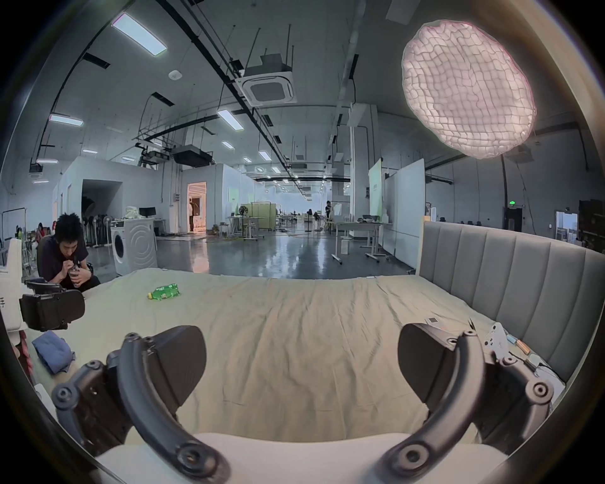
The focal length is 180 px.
The scene depth at the point at column 390, row 233 is 3.62 meters.
The scene depth at the point at column 402, row 220 is 3.01 meters.
The scene depth at the point at column 225, row 239 is 5.58 meters.
The scene depth at the point at column 239, row 192 is 7.37 meters.
The scene depth at the point at column 160, row 251 is 3.79 meters.
The scene depth at the point at column 268, row 88 is 2.48 meters.
